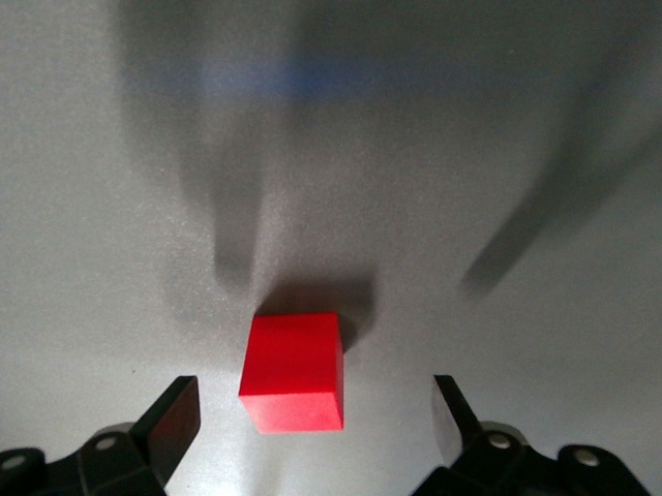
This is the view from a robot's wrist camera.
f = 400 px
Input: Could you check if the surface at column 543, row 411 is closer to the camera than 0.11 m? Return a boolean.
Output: False
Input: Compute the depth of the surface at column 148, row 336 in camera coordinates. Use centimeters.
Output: 17.4 cm
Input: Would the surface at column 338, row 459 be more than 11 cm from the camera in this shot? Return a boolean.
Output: True
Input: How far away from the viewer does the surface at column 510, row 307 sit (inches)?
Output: 6.0 in
